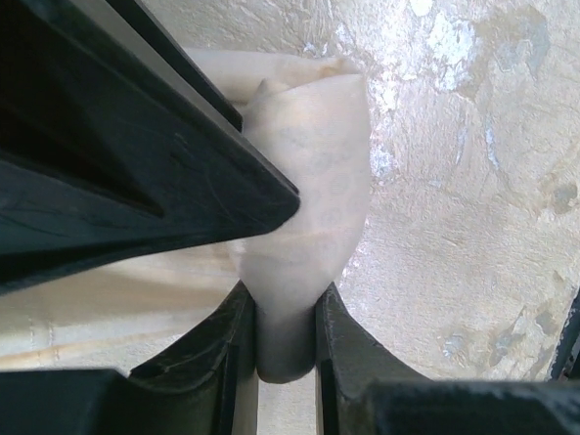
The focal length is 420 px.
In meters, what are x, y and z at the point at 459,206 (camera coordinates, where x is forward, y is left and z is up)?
(0.160, -0.066, 0.004)

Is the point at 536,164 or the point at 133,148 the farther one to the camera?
the point at 536,164

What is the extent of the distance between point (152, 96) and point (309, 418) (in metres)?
0.06

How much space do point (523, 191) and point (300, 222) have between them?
10.1 centimetres

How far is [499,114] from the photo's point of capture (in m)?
0.15

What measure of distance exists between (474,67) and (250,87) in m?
0.08

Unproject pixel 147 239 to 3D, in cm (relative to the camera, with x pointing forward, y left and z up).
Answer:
(9.8, 3.2, -0.5)

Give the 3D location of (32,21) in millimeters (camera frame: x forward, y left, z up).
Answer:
(55, 33, 25)

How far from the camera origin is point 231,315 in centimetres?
10.6

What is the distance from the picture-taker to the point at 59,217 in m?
0.08

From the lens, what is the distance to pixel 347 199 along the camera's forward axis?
12.3 cm

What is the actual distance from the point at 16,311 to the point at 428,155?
154 millimetres

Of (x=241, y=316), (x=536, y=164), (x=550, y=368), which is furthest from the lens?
(x=550, y=368)

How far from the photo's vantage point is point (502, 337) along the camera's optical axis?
0.18m

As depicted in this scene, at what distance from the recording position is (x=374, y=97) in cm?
14.4

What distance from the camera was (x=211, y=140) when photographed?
82 millimetres

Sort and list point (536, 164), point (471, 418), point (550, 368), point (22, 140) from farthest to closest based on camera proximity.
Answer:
point (550, 368) > point (536, 164) > point (22, 140) > point (471, 418)

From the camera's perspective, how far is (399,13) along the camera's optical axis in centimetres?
13.7

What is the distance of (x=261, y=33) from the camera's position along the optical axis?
0.441 ft

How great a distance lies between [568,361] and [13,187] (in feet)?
0.74

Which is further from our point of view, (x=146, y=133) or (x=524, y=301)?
(x=524, y=301)

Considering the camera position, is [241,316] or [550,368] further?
[550,368]

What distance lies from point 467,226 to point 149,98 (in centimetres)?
13.4
